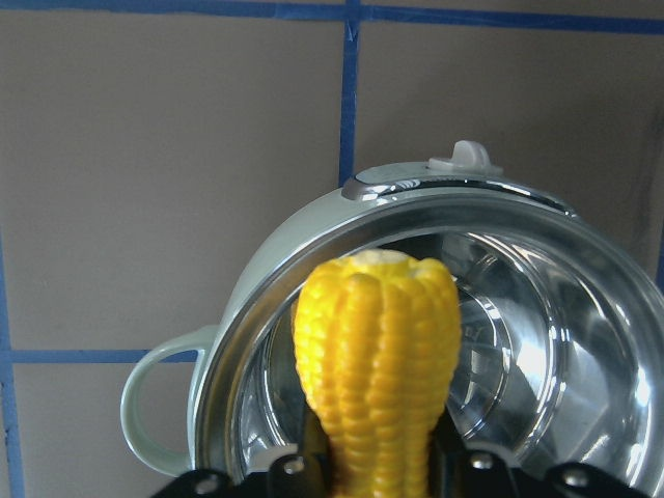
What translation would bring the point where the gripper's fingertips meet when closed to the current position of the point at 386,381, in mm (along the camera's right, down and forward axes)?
(1, -24, -35)

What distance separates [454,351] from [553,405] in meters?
0.202

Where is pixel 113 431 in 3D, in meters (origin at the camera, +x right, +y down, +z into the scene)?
(-0.165, 0.136, 0.355)

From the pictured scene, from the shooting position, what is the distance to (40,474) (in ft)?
1.172

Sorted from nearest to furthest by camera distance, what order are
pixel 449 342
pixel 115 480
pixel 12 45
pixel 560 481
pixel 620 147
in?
1. pixel 560 481
2. pixel 449 342
3. pixel 12 45
4. pixel 620 147
5. pixel 115 480

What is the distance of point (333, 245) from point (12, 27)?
26.7 centimetres

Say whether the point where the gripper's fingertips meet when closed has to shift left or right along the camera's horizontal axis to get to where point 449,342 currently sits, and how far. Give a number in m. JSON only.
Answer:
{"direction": "right", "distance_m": 0.019}

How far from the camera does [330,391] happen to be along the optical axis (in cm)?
12.9

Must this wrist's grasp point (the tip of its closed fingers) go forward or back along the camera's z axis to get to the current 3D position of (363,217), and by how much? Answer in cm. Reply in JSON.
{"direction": "forward", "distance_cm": 4.1}

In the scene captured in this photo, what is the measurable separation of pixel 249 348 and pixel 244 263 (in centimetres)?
13.2

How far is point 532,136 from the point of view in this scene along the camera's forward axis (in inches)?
13.18

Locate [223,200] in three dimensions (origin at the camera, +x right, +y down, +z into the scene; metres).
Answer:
(-0.078, -0.033, 0.330)

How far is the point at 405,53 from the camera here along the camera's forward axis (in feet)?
1.051

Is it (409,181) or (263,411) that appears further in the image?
(263,411)

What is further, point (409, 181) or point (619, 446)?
point (619, 446)

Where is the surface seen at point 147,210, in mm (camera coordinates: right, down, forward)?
(-129, -26, 328)

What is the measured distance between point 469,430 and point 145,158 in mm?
284

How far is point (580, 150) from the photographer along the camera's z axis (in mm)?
338

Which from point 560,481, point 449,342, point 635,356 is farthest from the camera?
point 635,356

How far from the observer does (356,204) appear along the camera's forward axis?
218 millimetres

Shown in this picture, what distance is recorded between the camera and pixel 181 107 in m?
0.318

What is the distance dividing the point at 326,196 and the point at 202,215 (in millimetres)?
90

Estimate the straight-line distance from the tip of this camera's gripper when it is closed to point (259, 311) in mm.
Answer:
73

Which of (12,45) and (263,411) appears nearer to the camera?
(263,411)

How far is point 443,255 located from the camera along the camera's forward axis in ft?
0.912

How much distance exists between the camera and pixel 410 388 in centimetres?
12.8

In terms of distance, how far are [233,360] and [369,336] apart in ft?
0.350
